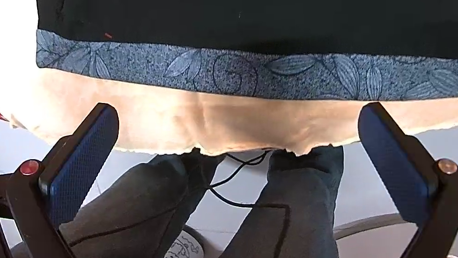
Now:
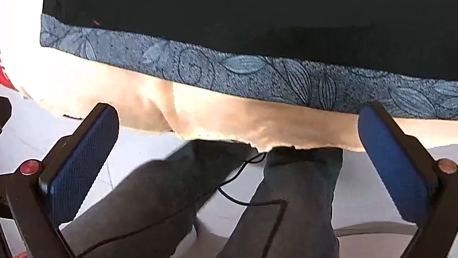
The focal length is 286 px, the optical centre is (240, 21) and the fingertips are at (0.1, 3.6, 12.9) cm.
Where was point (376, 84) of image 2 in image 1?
[416, 69]
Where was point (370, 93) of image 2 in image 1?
[411, 79]
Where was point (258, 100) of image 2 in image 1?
[306, 100]
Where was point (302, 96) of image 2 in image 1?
[351, 90]
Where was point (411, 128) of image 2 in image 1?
[443, 108]
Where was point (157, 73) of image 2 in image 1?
[188, 86]
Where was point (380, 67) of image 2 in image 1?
[418, 54]
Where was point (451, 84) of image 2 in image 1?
out of view
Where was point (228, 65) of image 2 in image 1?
[275, 67]
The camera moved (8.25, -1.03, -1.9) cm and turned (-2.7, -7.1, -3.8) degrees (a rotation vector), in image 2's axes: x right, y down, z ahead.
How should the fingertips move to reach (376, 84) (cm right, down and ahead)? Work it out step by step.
Same point in image 1: (416, 69)
Lens distortion: too large to triangulate
Depth ~ 26.2 cm
Right of the camera ~ 13.7 cm
Down from the camera ~ 6.3 cm
Offset = (right, down, depth) - fingertips = (13.7, 6.3, 26.2) - (0.1, 3.6, 12.9) = (13.6, 2.7, 13.3) cm
Would the fingertips close on that exact spot? no
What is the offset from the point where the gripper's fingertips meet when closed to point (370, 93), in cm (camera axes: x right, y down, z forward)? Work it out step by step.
Same point in image 1: (411, 79)
Lens distortion: too large to triangulate
Depth ~ 26.6 cm
Right of the camera ~ 13.3 cm
Down from the camera ~ 7.4 cm
Offset = (right, down, depth) - fingertips = (13.3, 7.4, 26.6) - (0.1, 3.6, 12.9) = (13.2, 3.8, 13.7) cm
Would the fingertips close on that exact spot? no
